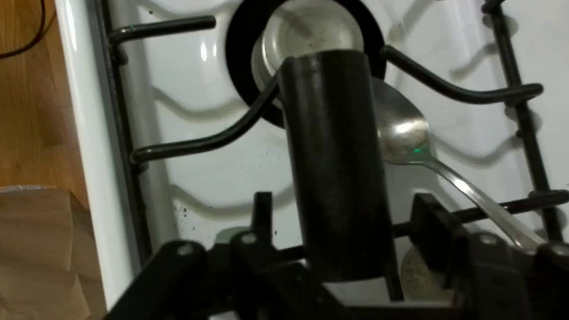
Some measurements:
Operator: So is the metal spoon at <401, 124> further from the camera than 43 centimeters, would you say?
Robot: No.
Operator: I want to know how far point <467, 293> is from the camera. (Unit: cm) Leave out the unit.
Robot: 9.6
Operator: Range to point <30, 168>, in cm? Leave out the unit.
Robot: 105.1
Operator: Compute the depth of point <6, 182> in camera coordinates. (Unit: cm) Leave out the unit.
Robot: 103.9
